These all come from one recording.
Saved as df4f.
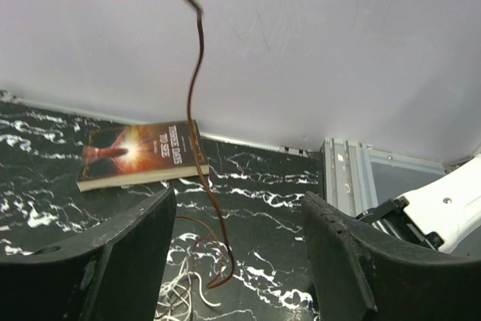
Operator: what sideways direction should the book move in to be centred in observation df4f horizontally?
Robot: Right
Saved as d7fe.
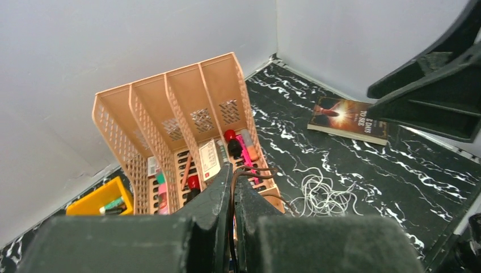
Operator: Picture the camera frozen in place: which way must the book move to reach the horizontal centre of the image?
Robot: Left
